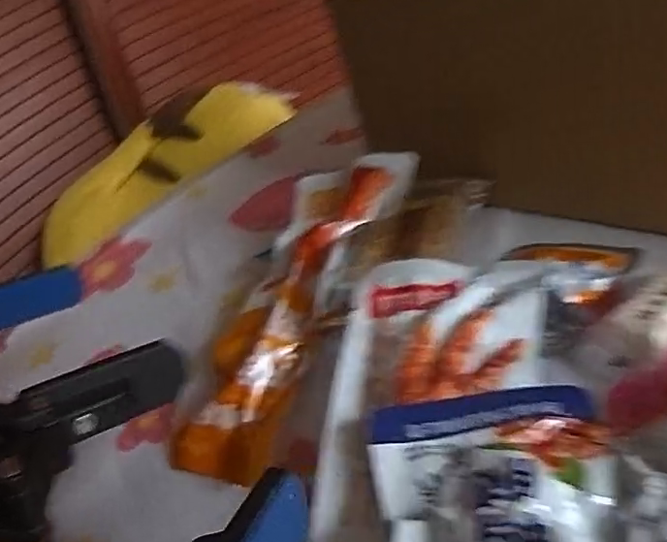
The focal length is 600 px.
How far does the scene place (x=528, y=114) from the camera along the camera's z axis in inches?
9.82

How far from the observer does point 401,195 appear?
0.885ft

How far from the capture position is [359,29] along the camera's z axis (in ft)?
0.936

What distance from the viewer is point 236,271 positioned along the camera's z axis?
33.6 cm

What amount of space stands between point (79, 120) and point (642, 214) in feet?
2.578

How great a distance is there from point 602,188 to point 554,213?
0.034m

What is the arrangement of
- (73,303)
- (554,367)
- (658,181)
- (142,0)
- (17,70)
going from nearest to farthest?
(554,367) → (658,181) → (73,303) → (17,70) → (142,0)

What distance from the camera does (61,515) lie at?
0.752 feet

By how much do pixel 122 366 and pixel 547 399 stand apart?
0.128 metres

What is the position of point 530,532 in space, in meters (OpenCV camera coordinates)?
(0.045, 0.063, 0.129)

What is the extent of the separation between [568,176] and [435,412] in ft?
0.459

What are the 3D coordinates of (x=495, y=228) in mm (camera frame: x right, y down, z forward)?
(79, -21, 286)

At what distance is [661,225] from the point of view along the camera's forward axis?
235 mm

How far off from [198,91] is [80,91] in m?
0.195

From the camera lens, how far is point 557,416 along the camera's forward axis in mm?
166

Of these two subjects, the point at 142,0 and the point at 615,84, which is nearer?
the point at 615,84

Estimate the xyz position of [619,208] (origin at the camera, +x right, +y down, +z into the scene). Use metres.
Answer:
(0.127, -0.030, 0.247)

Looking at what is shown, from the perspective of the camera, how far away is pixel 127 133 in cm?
82.5

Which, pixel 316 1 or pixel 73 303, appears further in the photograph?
pixel 316 1

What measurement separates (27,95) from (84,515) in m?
0.698

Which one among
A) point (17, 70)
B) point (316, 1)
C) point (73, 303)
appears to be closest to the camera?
point (73, 303)

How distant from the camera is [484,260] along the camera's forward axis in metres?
0.270

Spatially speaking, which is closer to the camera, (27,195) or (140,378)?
(140,378)
